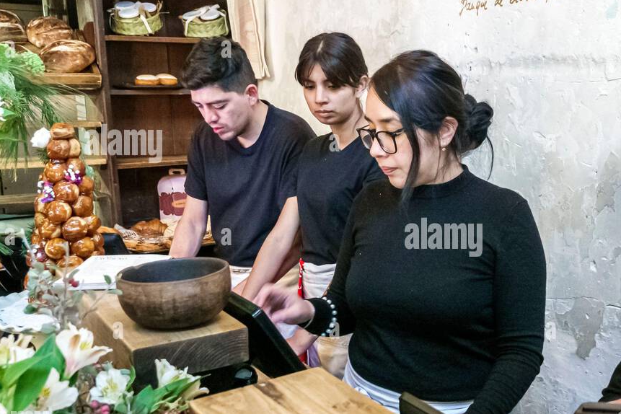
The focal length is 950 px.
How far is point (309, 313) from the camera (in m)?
1.557
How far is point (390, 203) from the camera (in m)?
1.607
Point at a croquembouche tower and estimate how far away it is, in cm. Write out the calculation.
Pixel: (64, 205)
Edge pixels: (62, 122), (65, 269)
Size in the image = √((65 − 62)² + (269 − 122)²) = 147 px
Actual size ≈ 31.3 cm
Distance = focal length × actual size / size in the image = 950 × 31.3 / 147 = 202.3 cm
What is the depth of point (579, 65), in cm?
187.7
